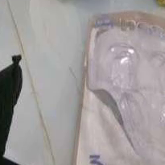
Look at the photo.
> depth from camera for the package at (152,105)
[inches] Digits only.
7.5
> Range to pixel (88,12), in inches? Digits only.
12.5
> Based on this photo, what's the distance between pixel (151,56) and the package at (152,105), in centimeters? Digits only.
5.9
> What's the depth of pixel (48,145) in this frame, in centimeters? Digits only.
18.0
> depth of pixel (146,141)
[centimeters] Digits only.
16.7
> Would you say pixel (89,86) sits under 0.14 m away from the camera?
No
